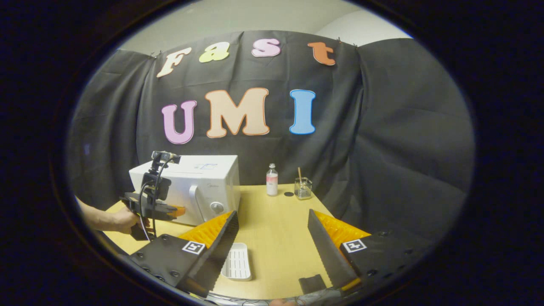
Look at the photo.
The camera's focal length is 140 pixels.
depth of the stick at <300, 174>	739 millimeters
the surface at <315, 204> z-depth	615 millimeters
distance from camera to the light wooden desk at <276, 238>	395 millimeters
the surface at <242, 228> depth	441 millimeters
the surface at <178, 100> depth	664 millimeters
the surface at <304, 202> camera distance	638 millimeters
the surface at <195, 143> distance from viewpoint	748 millimeters
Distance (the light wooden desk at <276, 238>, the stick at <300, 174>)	427 millimeters
